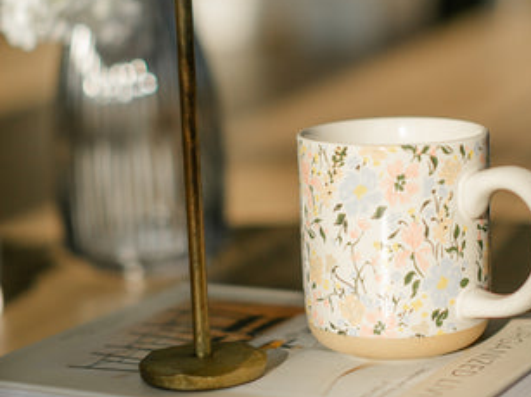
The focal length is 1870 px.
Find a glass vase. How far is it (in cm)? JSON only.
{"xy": [134, 140], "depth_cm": 118.0}
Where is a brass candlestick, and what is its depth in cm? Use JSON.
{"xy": [192, 356], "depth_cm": 83.7}
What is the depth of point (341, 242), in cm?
84.7
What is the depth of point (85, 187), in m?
1.19
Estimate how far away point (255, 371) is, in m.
0.82
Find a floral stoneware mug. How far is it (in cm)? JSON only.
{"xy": [412, 235], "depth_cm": 83.9}
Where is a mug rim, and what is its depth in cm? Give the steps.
Position in the image: (395, 132)
Opposite edges: (298, 133), (486, 130)
Size in the image = √((486 − 298)² + (133 − 130)²) = 188 px
True size ≈ 9.3 cm
Distance from the camera = focal length × true size / size in the image = 1870 × 9.3 / 188 = 92.5 cm
